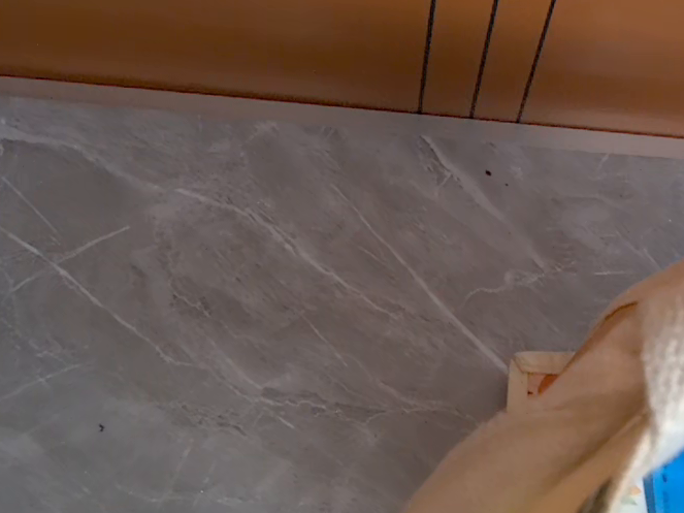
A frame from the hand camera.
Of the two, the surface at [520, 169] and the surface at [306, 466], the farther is the surface at [520, 169].
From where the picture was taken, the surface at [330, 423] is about 380 mm away.
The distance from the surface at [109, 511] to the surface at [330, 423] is 106 mm.
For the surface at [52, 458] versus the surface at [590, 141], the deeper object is the surface at [590, 141].
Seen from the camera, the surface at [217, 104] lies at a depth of 492 mm.
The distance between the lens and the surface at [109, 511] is 362 mm.
